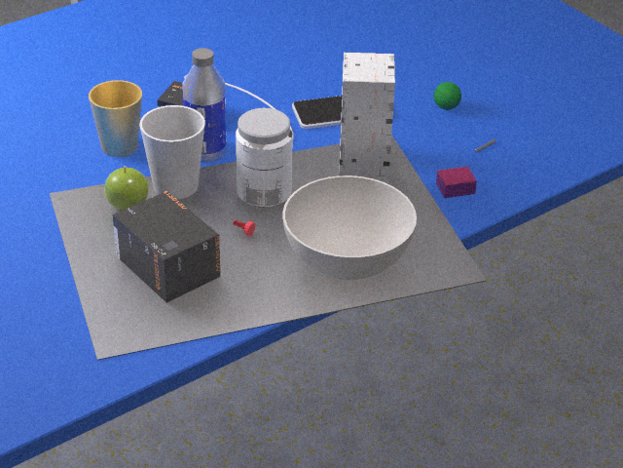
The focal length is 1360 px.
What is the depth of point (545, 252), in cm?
326.1
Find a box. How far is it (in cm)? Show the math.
Location: (166, 246)
Endpoints: (128, 209), (207, 282)
Size in the image = sqrt((207 - 128)**2 + (282 - 209)**2) = 108 px
True size ~ 14.1 cm
Distance from the camera = focal length * true size / size in the image = 1360 * 14.1 / 108 = 177.6 cm
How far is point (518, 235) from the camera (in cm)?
330.9
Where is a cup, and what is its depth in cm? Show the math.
Location: (173, 156)
Endpoints: (145, 148), (201, 154)
Size in the image = sqrt((201 - 145)**2 + (154 - 148)**2) = 56 px
True size ~ 7.7 cm
Distance from the camera = focal length * true size / size in the image = 1360 * 7.7 / 56 = 187.0 cm
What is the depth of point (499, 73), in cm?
219.3
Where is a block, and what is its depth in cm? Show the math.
Location: (456, 181)
Endpoints: (437, 184), (475, 179)
Size in the image = sqrt((475 - 437)**2 + (184 - 179)**2) = 38 px
True size ~ 5.3 cm
Distance from the camera = focal length * true size / size in the image = 1360 * 5.3 / 38 = 189.7 cm
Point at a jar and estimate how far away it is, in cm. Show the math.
Location: (264, 157)
Endpoints: (263, 108), (263, 207)
Size in the image = 207 - 108 = 99 px
True size ~ 13.6 cm
Distance from the camera = focal length * true size / size in the image = 1360 * 13.6 / 99 = 186.8 cm
